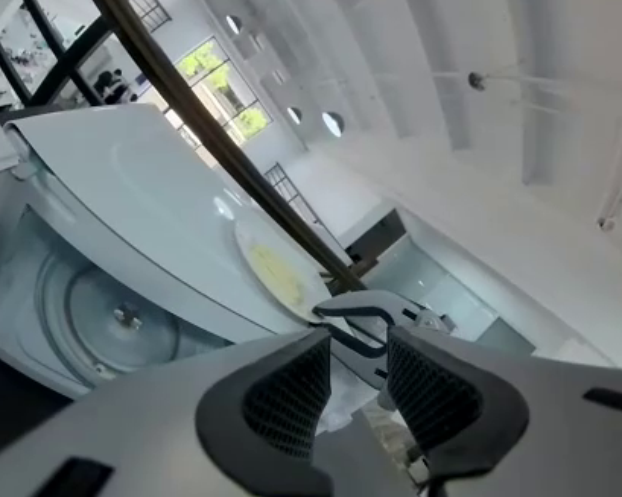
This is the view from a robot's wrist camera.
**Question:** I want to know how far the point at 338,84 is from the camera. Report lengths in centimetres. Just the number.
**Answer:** 453

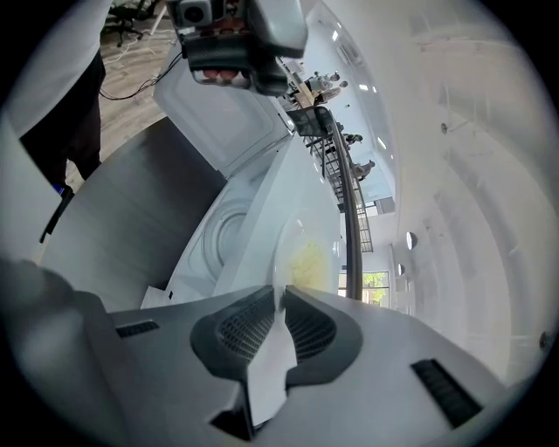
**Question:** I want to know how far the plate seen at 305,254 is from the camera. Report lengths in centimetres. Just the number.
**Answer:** 16

